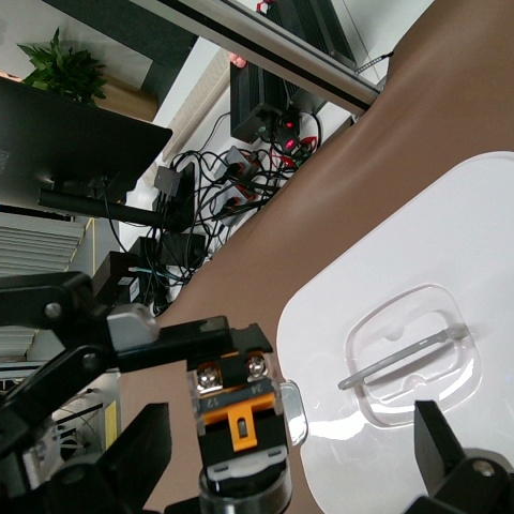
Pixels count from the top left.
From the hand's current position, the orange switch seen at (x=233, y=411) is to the left.
